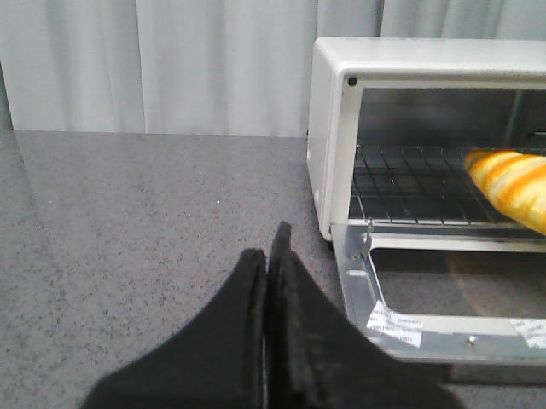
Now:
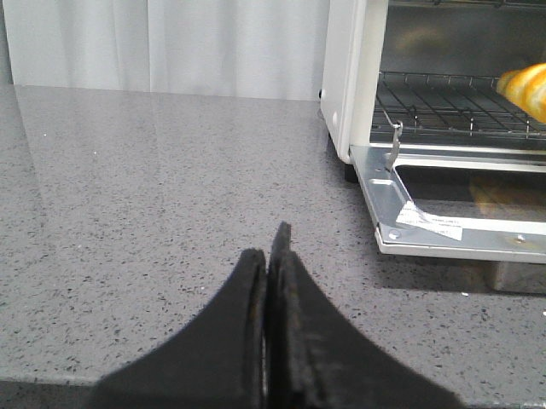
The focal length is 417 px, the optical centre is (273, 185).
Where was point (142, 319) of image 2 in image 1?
out of view
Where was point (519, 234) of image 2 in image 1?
[471, 335]
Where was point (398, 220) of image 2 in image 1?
[368, 325]
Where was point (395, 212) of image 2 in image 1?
[366, 314]
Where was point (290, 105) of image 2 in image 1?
[279, 144]
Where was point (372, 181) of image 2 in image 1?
[348, 273]
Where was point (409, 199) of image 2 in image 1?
[379, 297]
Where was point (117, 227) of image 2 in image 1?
[124, 319]
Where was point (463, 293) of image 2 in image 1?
hidden
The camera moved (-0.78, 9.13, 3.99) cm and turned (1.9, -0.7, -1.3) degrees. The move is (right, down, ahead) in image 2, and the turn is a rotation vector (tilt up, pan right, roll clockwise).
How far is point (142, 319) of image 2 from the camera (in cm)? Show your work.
In image 1: out of view, so can't triangulate
Estimated depth ≈ 22.6 cm
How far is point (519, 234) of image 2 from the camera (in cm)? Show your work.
In image 1: (471, 335)
Lens distortion: small
Corrected for the turn = (471, 335) rotated by (-1.9, 0.7, 1.3) degrees = (476, 356)
Disparity in y = 356 - 234 = 122 px
Pixels from centre = 356 - 185 = 171 px
Depth = (focal length * move down - pixels from centre * move ahead) / disparity = (417 * 9.13 - 171 * 3.99) / 122 = (3807.21 - 682.29) / 122 = 3124.92 / 122 = 25.6 cm
